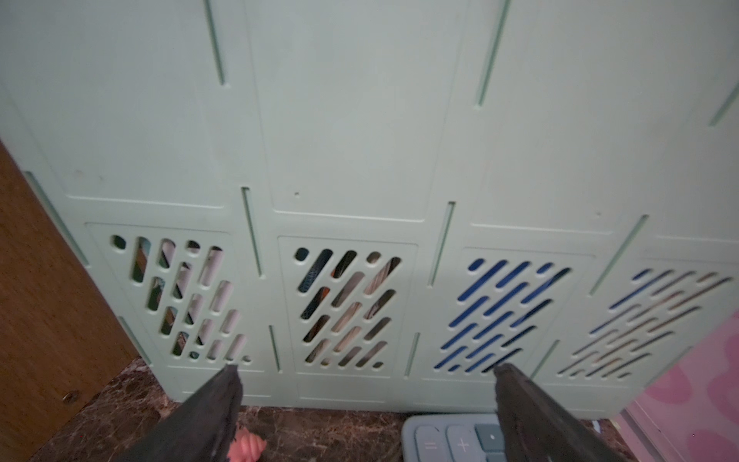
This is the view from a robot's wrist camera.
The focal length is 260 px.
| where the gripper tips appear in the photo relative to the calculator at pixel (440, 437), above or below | above |
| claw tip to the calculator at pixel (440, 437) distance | 11.9 cm |
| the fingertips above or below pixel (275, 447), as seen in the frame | above |
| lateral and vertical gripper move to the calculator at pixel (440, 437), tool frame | right: 4.8 cm, down: 10.3 cm |
